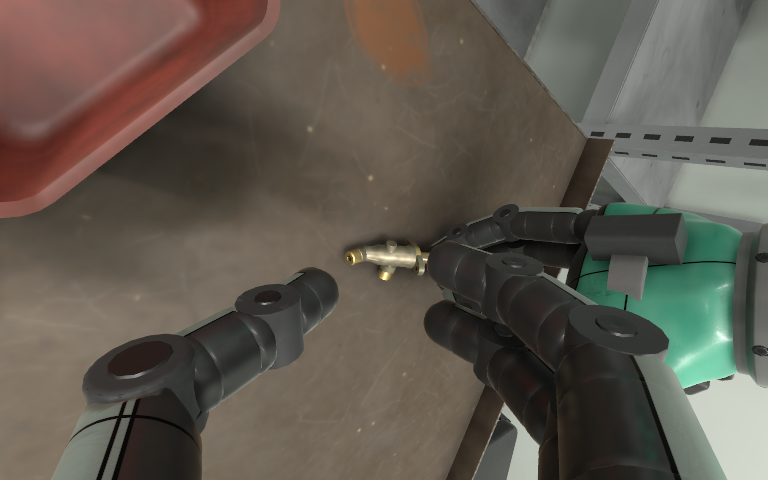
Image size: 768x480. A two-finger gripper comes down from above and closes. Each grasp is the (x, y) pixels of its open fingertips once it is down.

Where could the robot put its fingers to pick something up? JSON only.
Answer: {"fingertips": [[365, 213], [412, 280]]}

